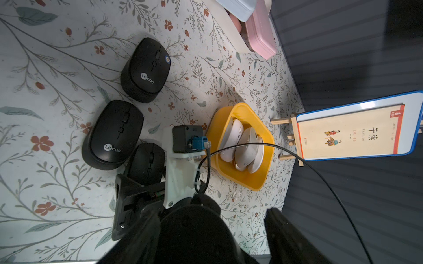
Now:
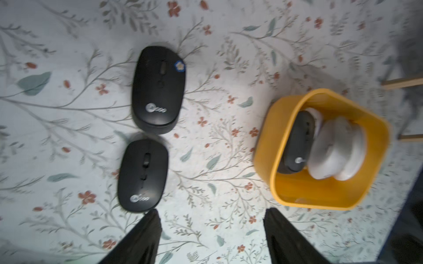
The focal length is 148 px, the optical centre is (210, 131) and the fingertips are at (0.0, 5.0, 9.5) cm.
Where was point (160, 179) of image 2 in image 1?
[134, 138]
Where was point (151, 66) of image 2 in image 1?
[149, 50]
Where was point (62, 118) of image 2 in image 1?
[50, 56]
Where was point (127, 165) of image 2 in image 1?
[109, 115]
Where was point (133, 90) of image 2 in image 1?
[132, 60]
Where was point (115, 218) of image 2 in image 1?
[66, 176]
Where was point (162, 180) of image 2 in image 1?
[135, 140]
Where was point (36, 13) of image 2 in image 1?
out of view
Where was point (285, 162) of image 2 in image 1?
[223, 151]
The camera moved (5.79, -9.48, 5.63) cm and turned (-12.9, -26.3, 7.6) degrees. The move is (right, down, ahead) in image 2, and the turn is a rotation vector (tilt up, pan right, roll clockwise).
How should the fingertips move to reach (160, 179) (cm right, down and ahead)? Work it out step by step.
Match in image 1: (134, 138)
Lens distortion: small
Corrected for the turn = (134, 138) rotated by (12.9, 26.3, -7.6) degrees = (207, 110)
Parallax in y = 110 − 179 = -69 px
Pixels from centre = 110 − 131 = -21 px
Depth = (focal length × move down − pixels from centre × move ahead) ÷ parallax = (148 × (-9.48) − (-21) × 5.63) ÷ (-69) = (-1403.04 − (-118.23)) ÷ (-69) = -1284.81 ÷ (-69) = 18.6 cm
Right of the camera ≈ -6.3 cm
Down from the camera ≈ 5.6 cm
Offset = (right, down, depth) − fingertips = (-6.3, 5.6, 18.6) − (0.0, 5.0, 9.5) = (-6.3, 0.6, 9.1) cm
Between the fingers? no
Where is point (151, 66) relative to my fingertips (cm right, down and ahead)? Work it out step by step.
Match in image 1: (149, 50)
Lens distortion: small
Corrected for the turn = (149, 50) rotated by (12.9, 26.3, -7.6) degrees = (204, 16)
Parallax in x = 204 − 151 = 53 px
Pixels from centre = 204 − 210 = -6 px
Depth = (focal length × move right − pixels from centre × move ahead) ÷ parallax = (148 × 5.79 − (-6) × 5.63) ÷ 53 = (856.92 − (-33.78)) ÷ 53 = 890.7 ÷ 53 = 16.8 cm
Right of the camera ≈ -6.7 cm
Down from the camera ≈ -7.0 cm
Offset = (right, down, depth) − fingertips = (-6.7, -7.0, 16.8) − (0.0, 5.0, 9.5) = (-6.7, -12.0, 7.3) cm
Between the fingers? no
